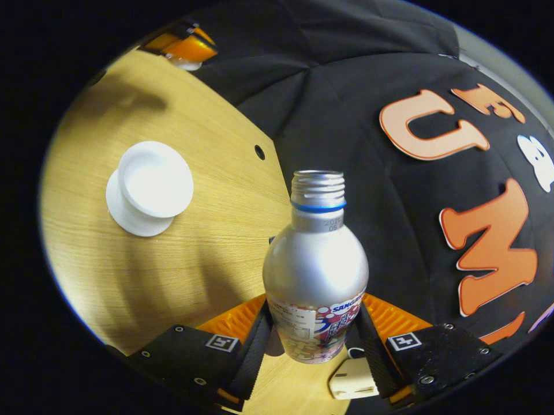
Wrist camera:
- farthest of the point at <362, 127> and the point at <404, 187>: The point at <362, 127>
- viewer distance to the point at <206, 162>: 31.5cm
- viewer distance to the point at <275, 97>: 55.7cm
- the point at <392, 259> camera distance: 35.0cm
- depth at the point at <462, 150>: 25.3cm
